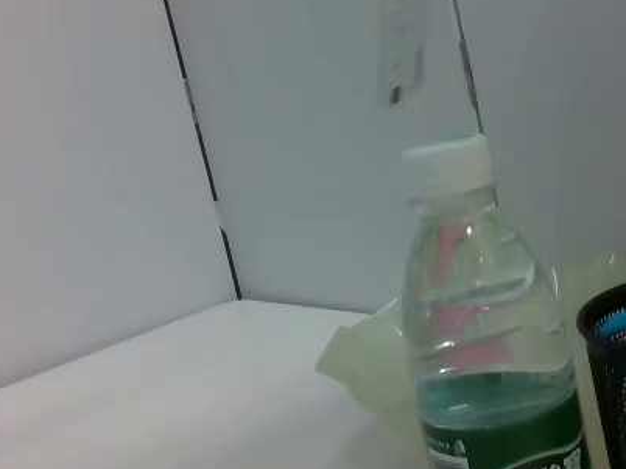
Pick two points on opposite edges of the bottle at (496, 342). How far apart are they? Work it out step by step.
True span ~ 5.7 cm
Endpoints: (410, 359), (566, 330)
Span in the image = sqrt((566 - 410)**2 + (359 - 330)**2) = 159 px
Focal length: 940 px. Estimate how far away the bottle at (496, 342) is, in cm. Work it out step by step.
Depth = focal length * true span / span in the image = 940 * 5.7 / 159 = 33.7 cm
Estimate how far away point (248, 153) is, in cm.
89.0
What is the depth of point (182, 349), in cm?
82.4
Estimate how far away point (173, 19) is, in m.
0.93
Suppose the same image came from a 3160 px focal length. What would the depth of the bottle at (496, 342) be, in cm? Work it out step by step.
Depth = focal length * true span / span in the image = 3160 * 5.7 / 159 = 113.3 cm
